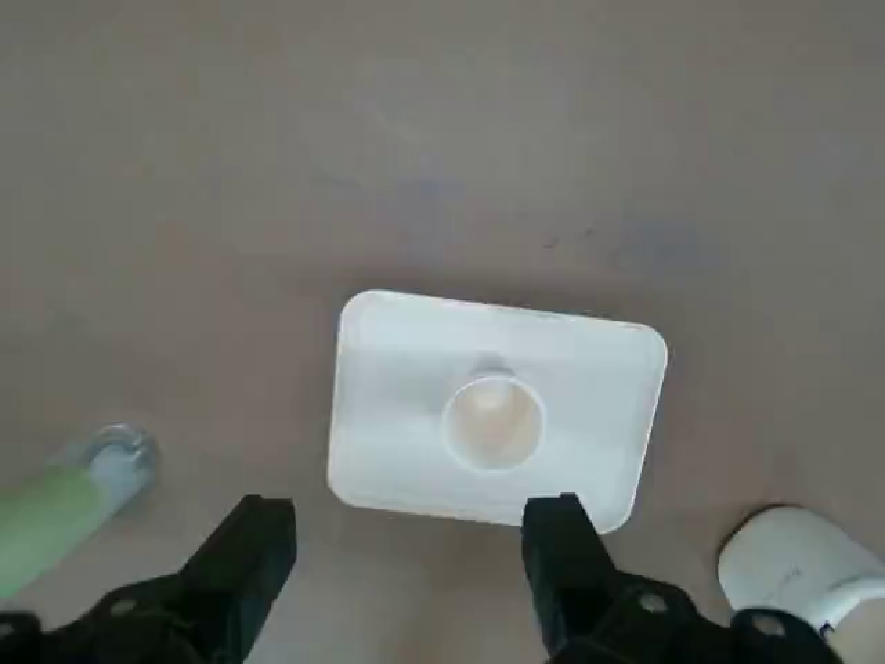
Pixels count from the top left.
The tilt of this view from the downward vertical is 13 degrees.
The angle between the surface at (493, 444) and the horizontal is 2 degrees.
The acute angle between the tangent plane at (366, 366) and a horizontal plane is 1 degree.
